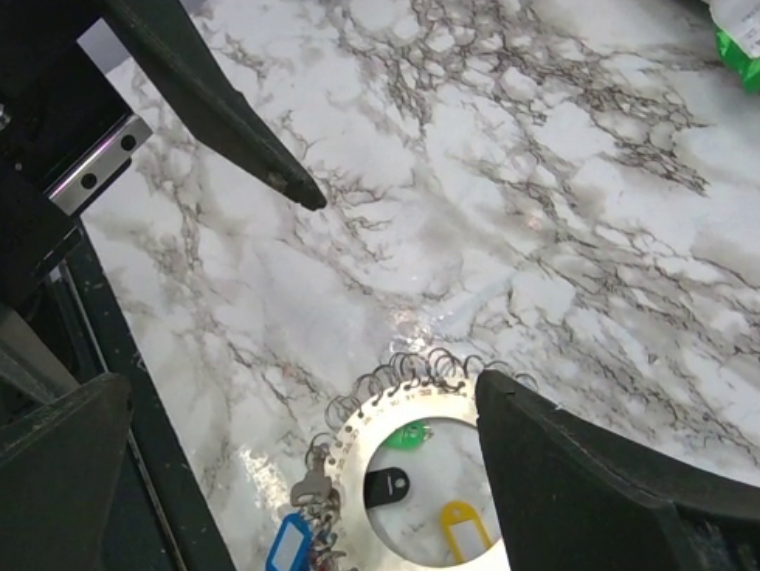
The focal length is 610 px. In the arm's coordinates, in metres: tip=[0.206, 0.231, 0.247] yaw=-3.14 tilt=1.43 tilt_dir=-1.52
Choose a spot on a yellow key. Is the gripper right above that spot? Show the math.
Yellow key: pixel (462, 526)
Where the gripper would land: (449, 546)
Offset right in the picture: about 0.008 m
Offset up in the picture: about 0.011 m
Picture right, in the arm's axes = (cos(yaw), sin(yaw)) = (cos(-3.14), sin(-3.14)) = (-1.000, -0.002)
Picture up, in the arm's axes = (-sin(yaw), cos(yaw)) = (0.002, -1.000)
Move = offset right * picture right + offset up * picture up = 0.008 * (-1.000, -0.002) + 0.011 * (0.002, -1.000) = (-0.008, -0.011) m
New position = tip + move = (0.206, 0.231) + (-0.008, -0.011) = (0.198, 0.220) m
Length of the move = sqrt((-0.008)^2 + (-0.011)^2) = 0.014 m
Lined up (within 0.02 m)? 0.014 < 0.02, so yes
